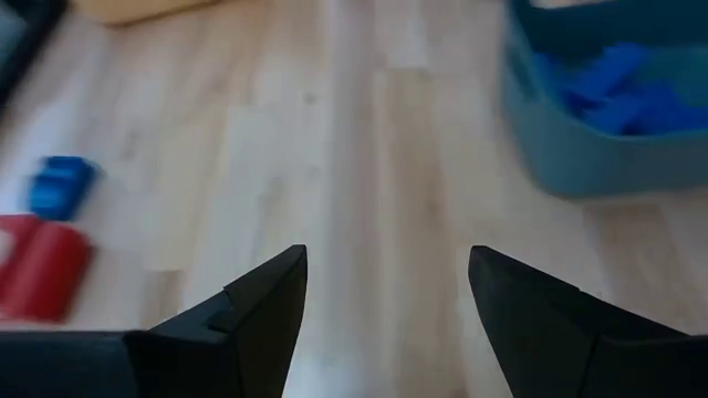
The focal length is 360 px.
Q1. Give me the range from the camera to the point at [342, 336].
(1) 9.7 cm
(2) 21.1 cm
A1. 2

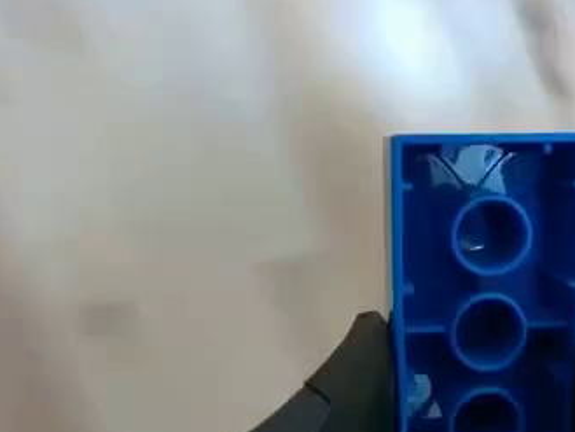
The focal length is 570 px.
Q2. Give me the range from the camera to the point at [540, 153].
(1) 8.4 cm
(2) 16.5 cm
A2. 1

